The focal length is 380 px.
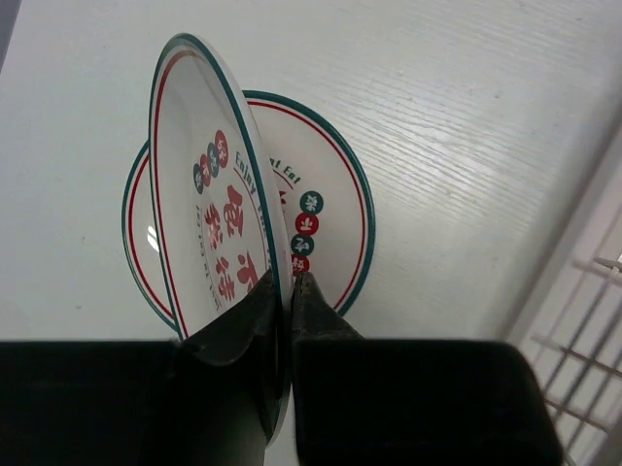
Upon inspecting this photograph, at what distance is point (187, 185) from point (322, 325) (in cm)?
15.5

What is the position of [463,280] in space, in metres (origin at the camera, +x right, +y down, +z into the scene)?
(0.115, 0.031, 0.275)

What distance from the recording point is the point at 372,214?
26.4 cm

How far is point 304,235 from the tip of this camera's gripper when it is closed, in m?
0.14

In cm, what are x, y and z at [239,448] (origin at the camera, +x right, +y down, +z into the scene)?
(-1.2, 3.8, 6.8)

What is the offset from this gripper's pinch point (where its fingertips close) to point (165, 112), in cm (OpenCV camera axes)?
(-6.9, -8.4, 5.6)

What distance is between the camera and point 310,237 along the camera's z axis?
11.32 inches

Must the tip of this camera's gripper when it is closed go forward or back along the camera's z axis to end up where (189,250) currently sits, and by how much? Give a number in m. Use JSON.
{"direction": "forward", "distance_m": 0.078}

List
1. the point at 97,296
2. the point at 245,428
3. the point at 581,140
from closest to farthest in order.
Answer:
the point at 245,428
the point at 581,140
the point at 97,296

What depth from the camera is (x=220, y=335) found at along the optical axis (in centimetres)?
8.2

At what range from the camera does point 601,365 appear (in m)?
0.25

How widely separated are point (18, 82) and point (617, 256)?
0.49 meters

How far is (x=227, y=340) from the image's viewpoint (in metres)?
0.08

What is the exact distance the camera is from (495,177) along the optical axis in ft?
0.87

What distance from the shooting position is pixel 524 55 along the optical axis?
0.831 ft

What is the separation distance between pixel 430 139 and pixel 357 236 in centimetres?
8.7

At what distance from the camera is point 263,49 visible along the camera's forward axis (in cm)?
28.9

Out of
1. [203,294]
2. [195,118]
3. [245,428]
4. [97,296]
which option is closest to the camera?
[245,428]

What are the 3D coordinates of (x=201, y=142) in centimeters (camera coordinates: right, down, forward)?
(-5.4, -5.0, 20.0)

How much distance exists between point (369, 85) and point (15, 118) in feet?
1.04

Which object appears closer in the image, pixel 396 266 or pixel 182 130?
pixel 182 130

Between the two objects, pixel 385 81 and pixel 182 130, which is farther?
pixel 385 81

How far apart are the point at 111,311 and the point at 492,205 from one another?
0.33 meters

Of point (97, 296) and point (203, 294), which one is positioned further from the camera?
point (97, 296)

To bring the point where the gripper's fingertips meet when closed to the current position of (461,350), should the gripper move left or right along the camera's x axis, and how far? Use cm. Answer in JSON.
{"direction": "right", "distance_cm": 1.9}

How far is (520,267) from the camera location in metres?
0.27
